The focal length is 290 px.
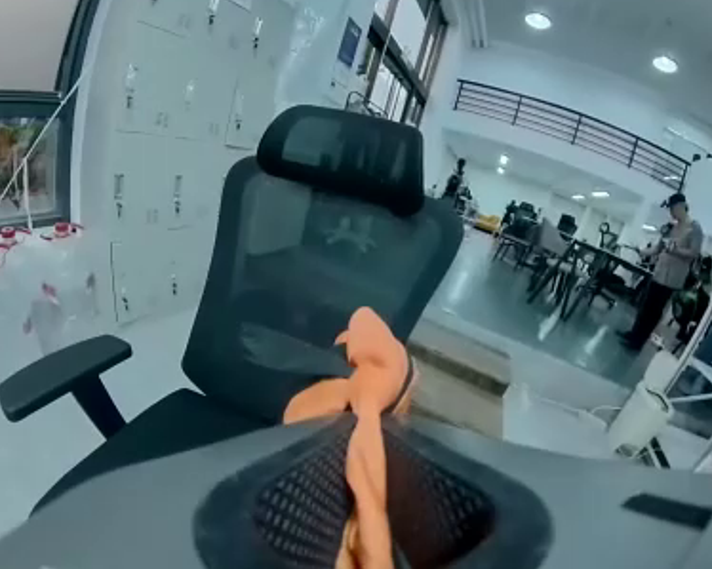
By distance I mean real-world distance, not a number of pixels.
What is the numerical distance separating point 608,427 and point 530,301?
1.315 m

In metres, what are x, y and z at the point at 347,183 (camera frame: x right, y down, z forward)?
(-0.018, -0.200, 0.549)

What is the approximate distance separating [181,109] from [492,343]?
2.113 meters

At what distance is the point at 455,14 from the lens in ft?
13.051

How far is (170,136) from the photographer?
3.538 ft

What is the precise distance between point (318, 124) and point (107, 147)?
0.996 metres

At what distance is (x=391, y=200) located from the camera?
0.534 metres

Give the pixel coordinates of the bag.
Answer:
[368, 415]

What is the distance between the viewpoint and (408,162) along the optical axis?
1.615 feet

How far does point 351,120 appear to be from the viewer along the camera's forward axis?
0.526 metres

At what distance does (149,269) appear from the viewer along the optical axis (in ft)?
4.131

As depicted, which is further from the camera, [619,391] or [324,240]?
[619,391]

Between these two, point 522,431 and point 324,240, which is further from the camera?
point 522,431

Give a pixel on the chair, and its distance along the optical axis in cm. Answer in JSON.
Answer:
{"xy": [328, 248], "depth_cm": 56.5}

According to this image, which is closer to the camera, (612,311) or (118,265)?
(118,265)

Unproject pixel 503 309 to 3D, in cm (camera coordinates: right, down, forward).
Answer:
(115.8, 20.1, 210.8)

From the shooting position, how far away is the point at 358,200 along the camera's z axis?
560mm

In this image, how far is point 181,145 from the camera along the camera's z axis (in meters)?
1.151
